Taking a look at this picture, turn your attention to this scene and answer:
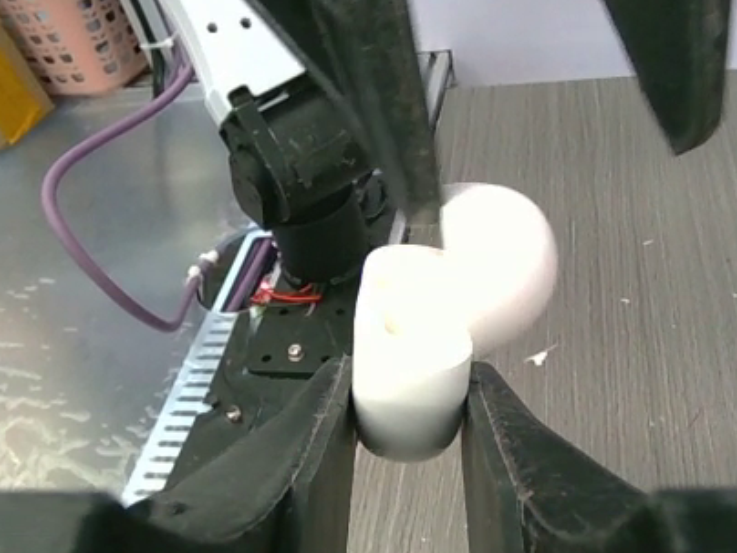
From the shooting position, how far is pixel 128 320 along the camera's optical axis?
0.528m

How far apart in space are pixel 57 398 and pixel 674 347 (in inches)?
15.46

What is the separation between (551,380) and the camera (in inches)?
16.07

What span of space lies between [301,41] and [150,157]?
582 mm

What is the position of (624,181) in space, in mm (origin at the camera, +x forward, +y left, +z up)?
(519, -190, 70)

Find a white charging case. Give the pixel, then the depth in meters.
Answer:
(420, 345), 0.116 meters

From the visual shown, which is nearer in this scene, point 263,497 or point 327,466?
point 263,497

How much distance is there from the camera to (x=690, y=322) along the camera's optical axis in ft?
1.359

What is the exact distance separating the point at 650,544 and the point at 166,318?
0.512 meters

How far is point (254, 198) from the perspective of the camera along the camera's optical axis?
42.0cm

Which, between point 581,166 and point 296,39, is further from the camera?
point 581,166

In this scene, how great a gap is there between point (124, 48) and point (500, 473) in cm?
79.8

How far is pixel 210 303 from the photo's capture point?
1.715ft

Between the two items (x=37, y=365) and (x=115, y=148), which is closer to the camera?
(x=37, y=365)

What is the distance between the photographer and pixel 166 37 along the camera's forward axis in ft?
2.423

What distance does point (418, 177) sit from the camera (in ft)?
0.409

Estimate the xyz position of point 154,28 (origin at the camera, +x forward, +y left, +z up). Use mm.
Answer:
(734, 213, 248)

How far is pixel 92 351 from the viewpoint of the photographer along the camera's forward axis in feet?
1.676
